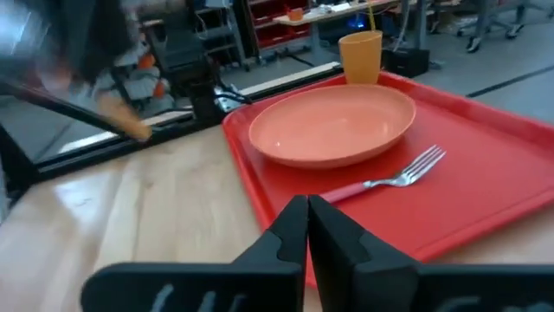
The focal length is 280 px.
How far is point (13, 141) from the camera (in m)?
0.487
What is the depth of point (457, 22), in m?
3.636
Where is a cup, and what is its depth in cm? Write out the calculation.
Pixel: (361, 53)
Edge pixels: (340, 56), (381, 56)
Size in the image = 381 - 340 = 41 px
Real size ≈ 7.5 cm
Distance from the camera = focal length · real size / size in the image = 280 · 7.5 / 41 = 51.2 cm
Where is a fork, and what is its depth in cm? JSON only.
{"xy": [394, 180], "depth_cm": 32.4}
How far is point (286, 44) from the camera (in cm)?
412.6
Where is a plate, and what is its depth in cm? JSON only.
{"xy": [333, 130], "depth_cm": 45.0}
